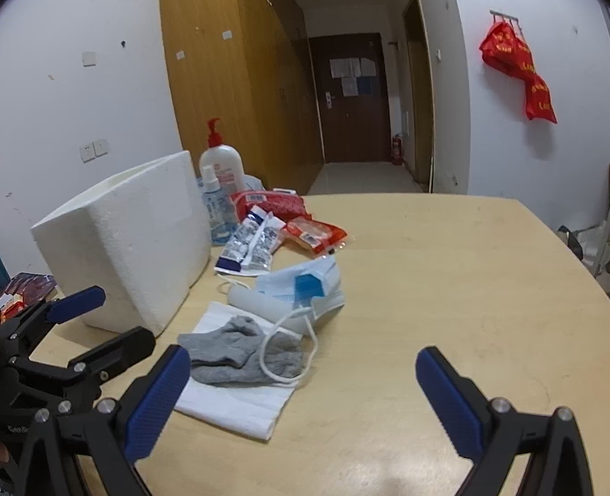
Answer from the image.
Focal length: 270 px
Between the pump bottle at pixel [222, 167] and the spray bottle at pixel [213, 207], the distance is 9.1 cm.
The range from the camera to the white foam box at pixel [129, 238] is 22.0 cm.
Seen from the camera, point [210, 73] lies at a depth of 141.4 cm.
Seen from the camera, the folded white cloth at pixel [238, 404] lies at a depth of 17.4 cm.
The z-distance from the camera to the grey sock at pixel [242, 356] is 19.5 cm.
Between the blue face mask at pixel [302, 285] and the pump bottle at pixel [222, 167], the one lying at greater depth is the pump bottle.
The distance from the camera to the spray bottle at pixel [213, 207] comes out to 40.0 cm.
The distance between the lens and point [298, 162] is 256.8 cm.
